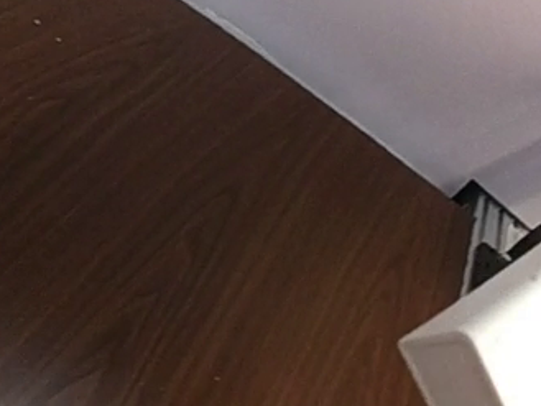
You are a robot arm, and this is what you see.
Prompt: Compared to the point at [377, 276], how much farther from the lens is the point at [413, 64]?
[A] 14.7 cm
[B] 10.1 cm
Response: A

